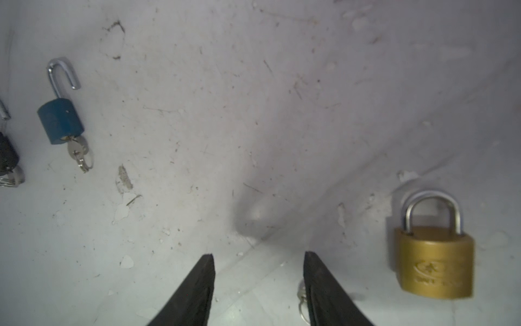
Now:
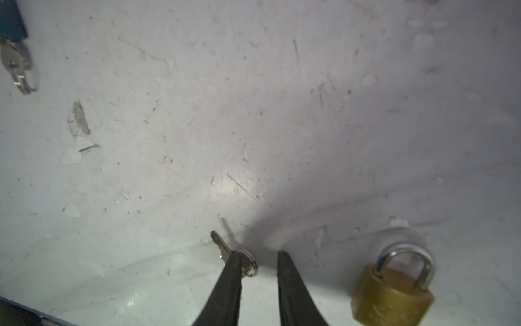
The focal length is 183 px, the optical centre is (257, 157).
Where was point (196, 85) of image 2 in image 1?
[203, 120]
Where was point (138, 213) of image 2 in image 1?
[179, 245]
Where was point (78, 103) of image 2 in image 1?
[121, 166]
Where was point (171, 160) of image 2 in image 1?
[196, 188]
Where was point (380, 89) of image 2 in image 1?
[342, 69]
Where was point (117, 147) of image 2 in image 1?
[154, 192]
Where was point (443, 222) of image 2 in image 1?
[450, 161]
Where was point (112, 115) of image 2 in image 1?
[146, 166]
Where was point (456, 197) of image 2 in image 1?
[450, 133]
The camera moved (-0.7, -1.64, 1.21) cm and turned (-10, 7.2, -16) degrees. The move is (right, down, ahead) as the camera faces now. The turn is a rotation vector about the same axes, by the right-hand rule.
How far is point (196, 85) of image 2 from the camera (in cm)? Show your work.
Match in image 1: (203, 120)
Lens distortion: small
With the camera's turn undone = (203, 120) rotated by (10, -7.2, 16) degrees = (192, 64)
Disparity in y = 64 - 85 = -21 px
Pixels from centre = 64 - 157 = -93 px
Depth = (focal length * move down - pixels from centre * move ahead) / disparity = (183 * (-1.64) - (-93) * 1.21) / (-21) = (-300.12 - (-112.53)) / (-21) = -187.59 / (-21) = 8.9 cm
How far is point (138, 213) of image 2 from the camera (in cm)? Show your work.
Match in image 1: (179, 245)
Lens distortion: small, but non-square pixels can throw off triangulation
Estimated depth ≈ 11.5 cm
